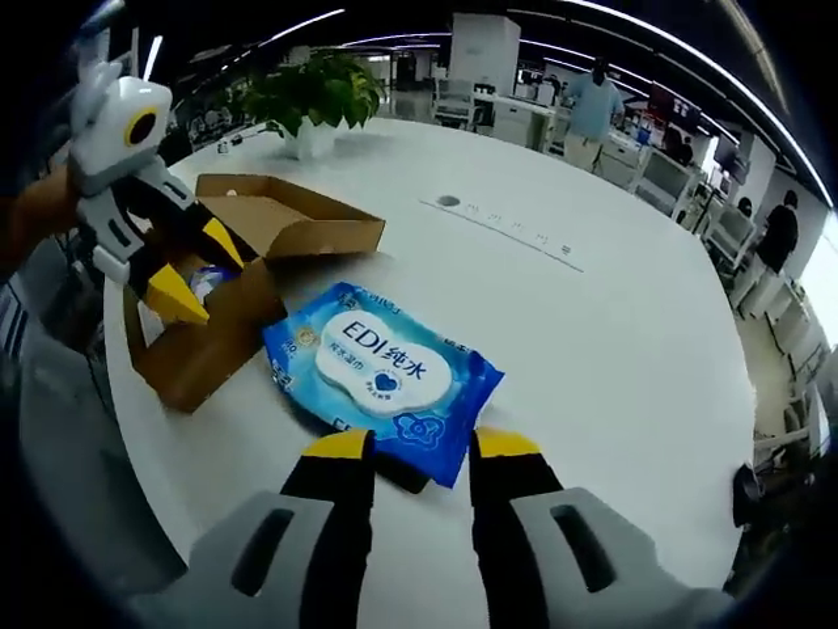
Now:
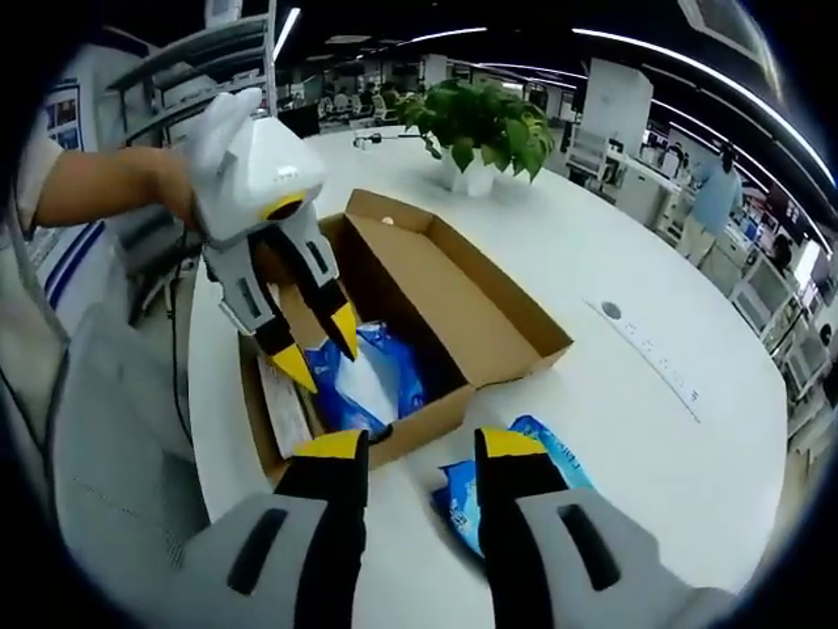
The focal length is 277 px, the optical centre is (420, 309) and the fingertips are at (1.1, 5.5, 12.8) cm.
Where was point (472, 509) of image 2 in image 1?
[297, 370]
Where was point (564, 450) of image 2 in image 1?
[380, 300]
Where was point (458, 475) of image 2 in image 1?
[272, 336]
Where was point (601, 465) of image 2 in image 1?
[432, 314]
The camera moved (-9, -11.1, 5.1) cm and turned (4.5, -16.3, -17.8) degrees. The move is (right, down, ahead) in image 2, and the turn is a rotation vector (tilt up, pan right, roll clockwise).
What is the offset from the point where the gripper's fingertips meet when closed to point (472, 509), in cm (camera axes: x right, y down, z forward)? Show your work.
In image 1: (297, 370)
Lens distortion: too large to triangulate
Depth by eye ≈ 16.4 cm
Right of the camera ≈ 3.8 cm
Down from the camera ≈ 14.8 cm
From the fingertips = (right, down, depth) - fingertips = (3.8, 14.8, 16.4) - (1.1, 5.5, 12.8) = (2.7, 9.3, 3.6) cm
If I closed now, would that point be between the fingertips? no
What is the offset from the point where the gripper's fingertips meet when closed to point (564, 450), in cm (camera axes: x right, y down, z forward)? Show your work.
In image 1: (380, 300)
Lens distortion: too large to triangulate
Depth by eye ≈ 19.5 cm
Right of the camera ≈ 12.6 cm
Down from the camera ≈ 12.3 cm
From the fingertips = (right, down, depth) - fingertips = (12.6, 12.3, 19.5) - (1.1, 5.5, 12.8) = (11.5, 6.8, 6.7) cm
If I closed now, would that point be between the fingertips? no
